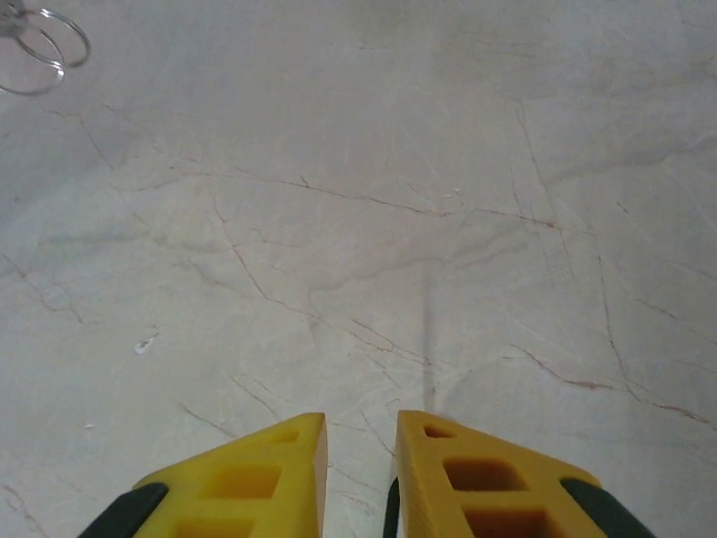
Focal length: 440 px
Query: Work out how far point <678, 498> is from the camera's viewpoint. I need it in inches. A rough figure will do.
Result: 4 inches
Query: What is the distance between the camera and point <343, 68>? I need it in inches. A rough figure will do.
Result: 8 inches
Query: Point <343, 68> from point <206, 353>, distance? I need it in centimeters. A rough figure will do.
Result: 14 centimeters
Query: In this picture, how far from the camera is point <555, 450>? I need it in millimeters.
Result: 122 millimeters
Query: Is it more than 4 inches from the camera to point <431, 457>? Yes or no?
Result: no
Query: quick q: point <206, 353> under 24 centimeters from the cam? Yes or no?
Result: yes
